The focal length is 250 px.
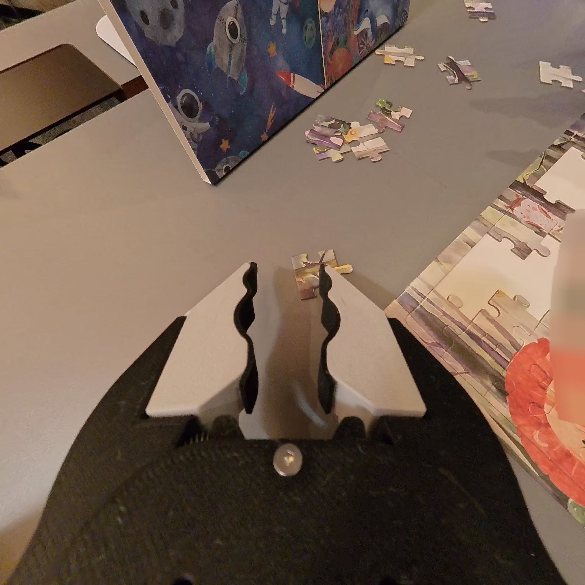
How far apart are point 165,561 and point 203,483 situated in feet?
0.035

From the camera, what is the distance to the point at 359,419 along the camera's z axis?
6.0cm

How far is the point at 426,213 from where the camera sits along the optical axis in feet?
0.632

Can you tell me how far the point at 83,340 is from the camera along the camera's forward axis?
0.155m

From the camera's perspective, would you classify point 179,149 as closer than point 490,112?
Yes

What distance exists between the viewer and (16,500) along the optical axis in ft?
0.418

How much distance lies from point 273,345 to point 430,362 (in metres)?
0.098

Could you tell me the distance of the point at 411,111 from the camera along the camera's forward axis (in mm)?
230

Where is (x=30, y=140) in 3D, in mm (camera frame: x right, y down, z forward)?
(-230, -134, 215)

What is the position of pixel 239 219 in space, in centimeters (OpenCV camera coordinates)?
(-4.1, -5.6, 18.8)

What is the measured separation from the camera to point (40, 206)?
0.616ft

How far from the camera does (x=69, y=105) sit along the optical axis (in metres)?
0.225

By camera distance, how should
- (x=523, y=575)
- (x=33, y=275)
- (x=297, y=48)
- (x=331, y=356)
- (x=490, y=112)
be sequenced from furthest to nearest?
(x=490, y=112), (x=297, y=48), (x=33, y=275), (x=331, y=356), (x=523, y=575)

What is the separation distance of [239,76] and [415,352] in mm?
206

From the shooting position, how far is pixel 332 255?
179 millimetres

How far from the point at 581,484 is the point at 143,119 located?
399 millimetres

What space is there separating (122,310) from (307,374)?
128 mm

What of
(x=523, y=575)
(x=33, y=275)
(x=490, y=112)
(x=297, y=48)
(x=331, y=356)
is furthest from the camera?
(x=490, y=112)

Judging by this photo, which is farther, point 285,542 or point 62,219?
point 62,219

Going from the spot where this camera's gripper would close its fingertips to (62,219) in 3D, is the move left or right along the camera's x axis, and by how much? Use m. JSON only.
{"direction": "left", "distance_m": 0.173}

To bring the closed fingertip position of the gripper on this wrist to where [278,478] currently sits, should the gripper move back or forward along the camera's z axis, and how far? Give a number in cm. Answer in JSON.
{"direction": "back", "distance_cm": 10.5}

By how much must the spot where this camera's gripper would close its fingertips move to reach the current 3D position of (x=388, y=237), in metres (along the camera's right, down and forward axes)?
(0.072, -0.027, 0.032)

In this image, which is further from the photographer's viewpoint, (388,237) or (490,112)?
(490,112)

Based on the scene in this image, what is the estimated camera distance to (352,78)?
0.802 ft

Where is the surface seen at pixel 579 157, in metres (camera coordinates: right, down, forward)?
(0.250, -0.117, 0.214)

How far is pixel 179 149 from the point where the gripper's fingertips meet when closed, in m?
0.155

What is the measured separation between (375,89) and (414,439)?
301 millimetres
